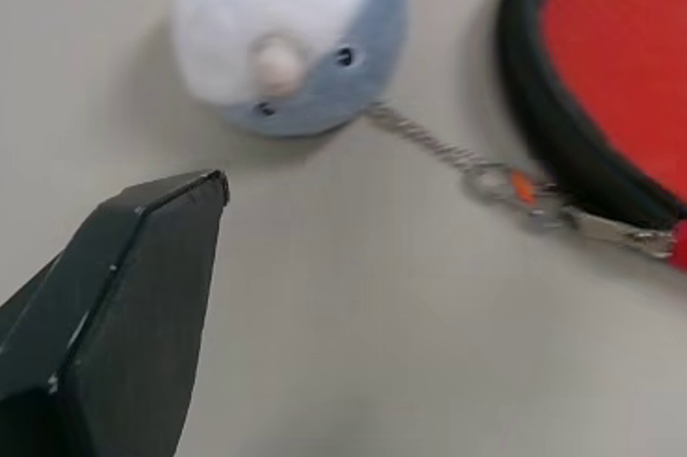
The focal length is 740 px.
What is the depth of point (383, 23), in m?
0.22
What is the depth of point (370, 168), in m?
0.23
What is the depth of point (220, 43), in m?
0.20
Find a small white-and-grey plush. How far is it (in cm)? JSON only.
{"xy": [294, 10], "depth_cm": 20.0}
